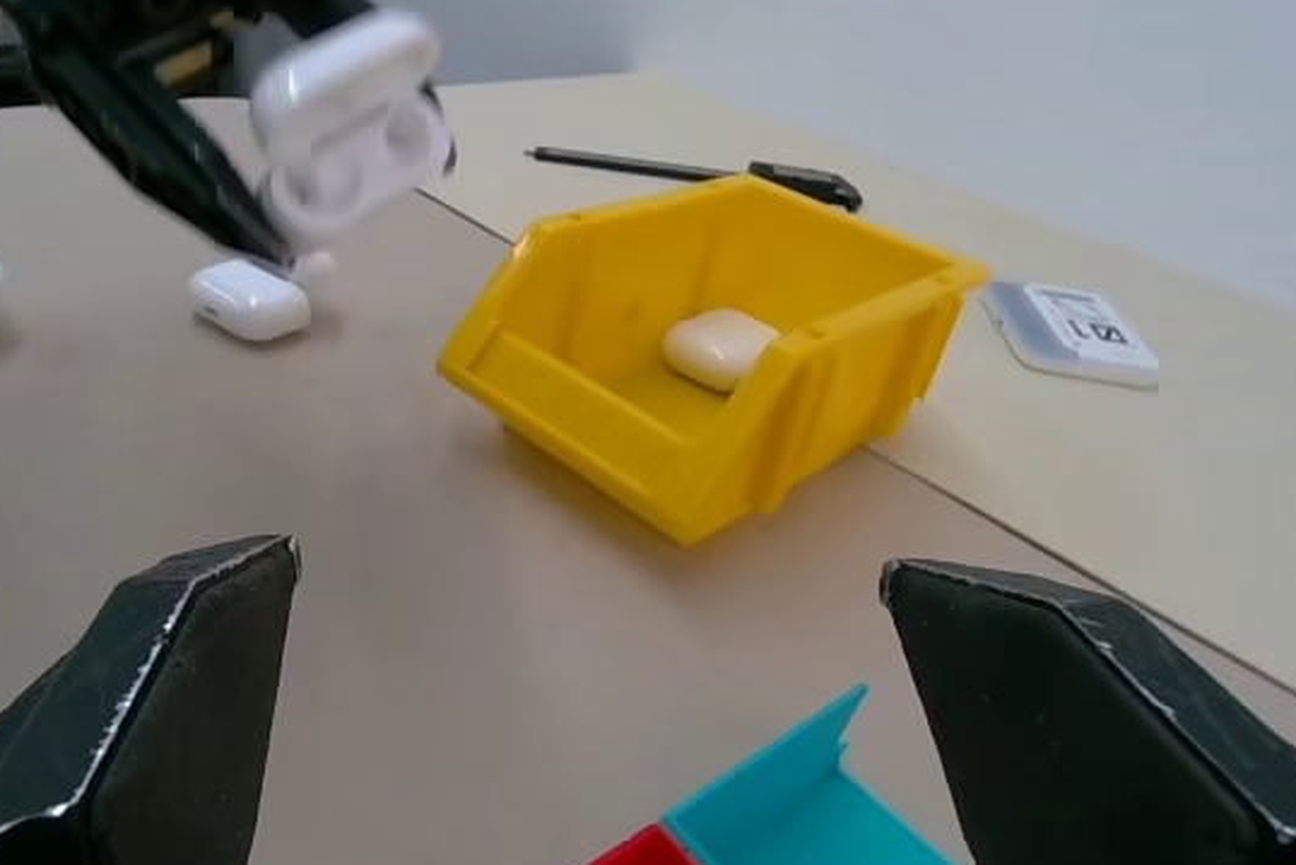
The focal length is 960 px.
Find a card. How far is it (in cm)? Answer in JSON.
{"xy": [1073, 328], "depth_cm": 50.0}
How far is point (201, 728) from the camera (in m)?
0.070
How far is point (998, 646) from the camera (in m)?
0.080
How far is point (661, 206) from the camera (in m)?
0.379
